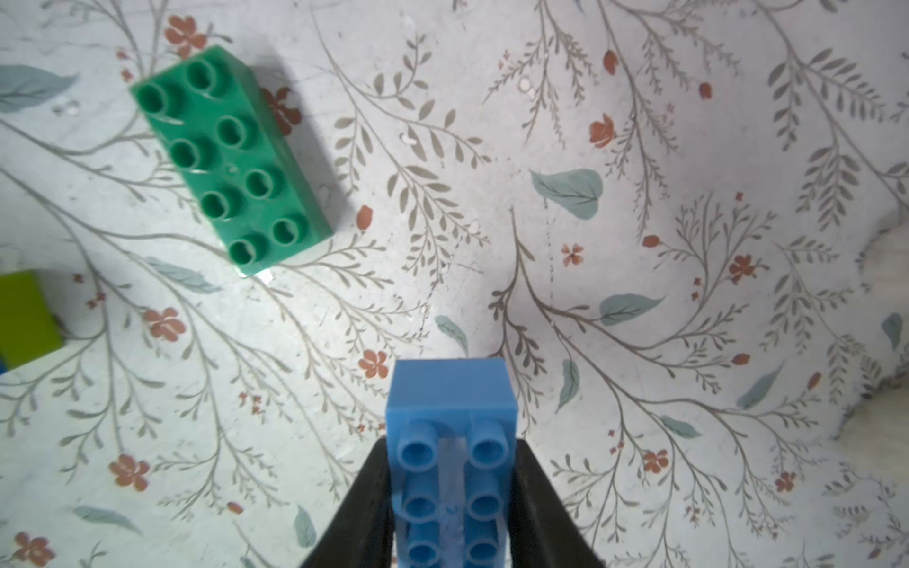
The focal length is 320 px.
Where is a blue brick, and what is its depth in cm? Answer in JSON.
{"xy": [452, 407], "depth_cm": 7.1}
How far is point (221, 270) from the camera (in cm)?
13.3
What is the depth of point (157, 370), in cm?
14.0
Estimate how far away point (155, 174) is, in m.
0.122
